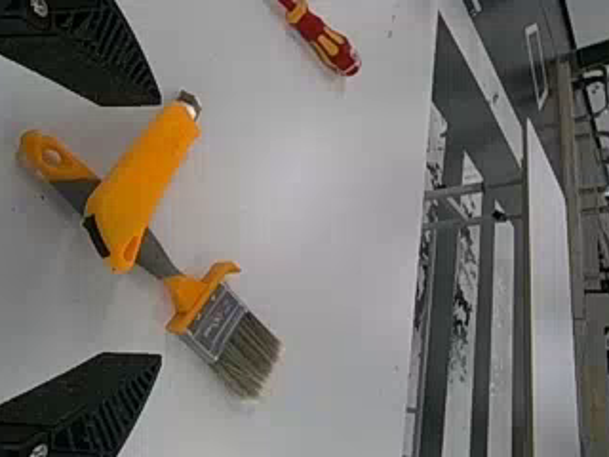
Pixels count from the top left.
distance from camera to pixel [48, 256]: 9.1 inches
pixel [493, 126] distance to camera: 145.7 inches
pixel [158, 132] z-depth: 10.2 inches
